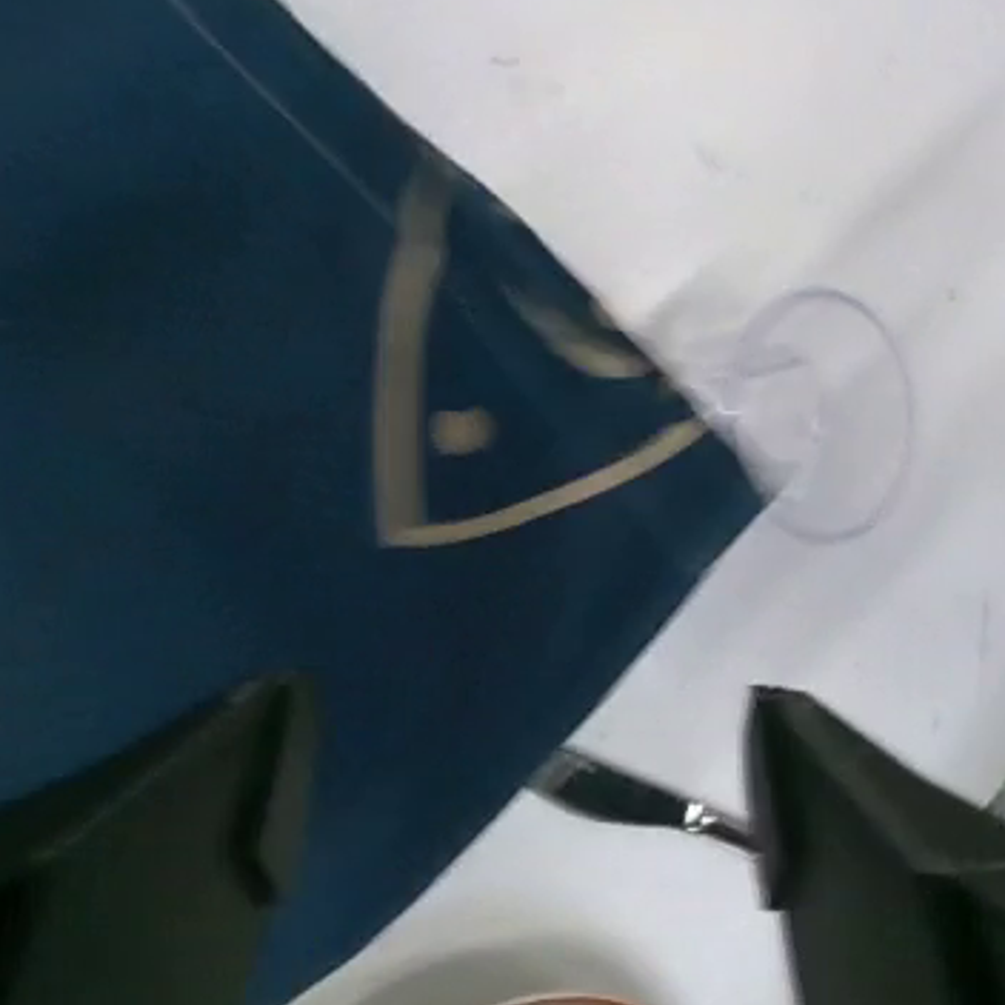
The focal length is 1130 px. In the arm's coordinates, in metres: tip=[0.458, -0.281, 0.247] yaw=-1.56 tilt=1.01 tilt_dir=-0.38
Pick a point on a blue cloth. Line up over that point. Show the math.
Blue cloth: at (47, 435)
Spot straight below the gripper: (168, 642)
Offset right in the image ≈ -0.034 m
Offset up in the image ≈ 0.059 m
Image right, in the arm's axes = (cos(yaw), sin(yaw)) = (cos(-1.56), sin(-1.56)) = (0.011, -1.000)
Image up, in the arm's axes = (-sin(yaw), cos(yaw)) = (1.000, 0.011)
Move = offset right × image right + offset up × image up = -0.034 × (0.011, -1.000) + 0.059 × (1.000, 0.011) = (0.059, 0.035) m
Goal = tip + move = (0.458, -0.281) + (0.059, 0.035) = (0.517, -0.246) m
Length of the move = √(0.059² + 0.035²) = 0.069 m
Lined up before moving (within 0.02 m)? 0.069 ≥ 0.02, so no
